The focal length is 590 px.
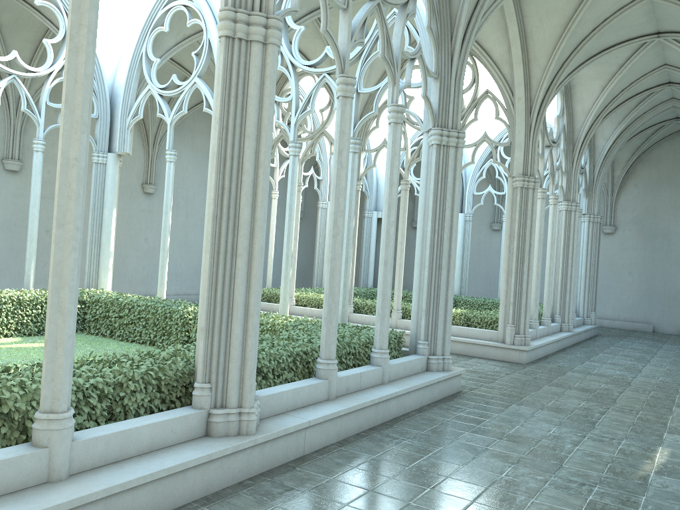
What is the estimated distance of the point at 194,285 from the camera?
864 inches

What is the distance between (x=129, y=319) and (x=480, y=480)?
805 centimetres

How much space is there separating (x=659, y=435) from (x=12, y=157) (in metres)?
16.2

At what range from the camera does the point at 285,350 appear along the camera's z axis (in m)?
6.74

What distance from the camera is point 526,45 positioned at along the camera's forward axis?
40.8 feet

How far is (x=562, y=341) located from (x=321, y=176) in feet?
33.1

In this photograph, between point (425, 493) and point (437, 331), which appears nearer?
point (425, 493)

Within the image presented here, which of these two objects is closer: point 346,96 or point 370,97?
point 346,96

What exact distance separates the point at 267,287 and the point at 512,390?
10.3 metres

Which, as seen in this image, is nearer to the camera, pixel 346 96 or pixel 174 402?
pixel 174 402

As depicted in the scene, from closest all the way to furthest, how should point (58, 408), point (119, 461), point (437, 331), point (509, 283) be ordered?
point (58, 408)
point (119, 461)
point (437, 331)
point (509, 283)

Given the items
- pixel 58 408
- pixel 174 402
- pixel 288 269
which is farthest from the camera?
pixel 288 269

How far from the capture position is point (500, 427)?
7.35m

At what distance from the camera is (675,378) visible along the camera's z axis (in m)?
12.0

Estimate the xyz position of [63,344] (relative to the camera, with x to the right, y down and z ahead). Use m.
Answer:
(-1.84, 0.60, 3.92)

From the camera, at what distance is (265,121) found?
5211 millimetres

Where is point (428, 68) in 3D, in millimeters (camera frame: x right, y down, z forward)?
(1315, -2764, 8737)

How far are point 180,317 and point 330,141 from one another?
7309 mm

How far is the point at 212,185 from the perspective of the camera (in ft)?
16.8

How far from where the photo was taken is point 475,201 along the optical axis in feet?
88.2

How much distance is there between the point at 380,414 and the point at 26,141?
46.0 feet

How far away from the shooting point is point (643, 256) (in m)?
23.1

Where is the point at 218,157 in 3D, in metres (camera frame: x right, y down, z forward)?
(-1.06, -0.85, 5.12)
